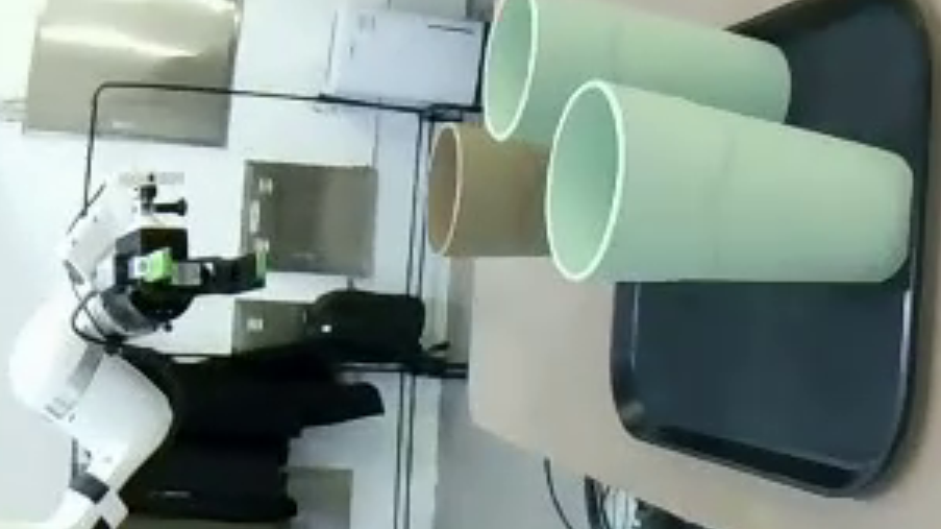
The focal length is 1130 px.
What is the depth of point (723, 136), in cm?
47.1
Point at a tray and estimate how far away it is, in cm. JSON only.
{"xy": [770, 380], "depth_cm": 64.0}
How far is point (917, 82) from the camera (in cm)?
51.2
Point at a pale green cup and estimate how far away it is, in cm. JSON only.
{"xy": [667, 186], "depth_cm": 45.3}
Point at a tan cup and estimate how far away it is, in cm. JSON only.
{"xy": [486, 186], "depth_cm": 68.1}
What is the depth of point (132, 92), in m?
3.839
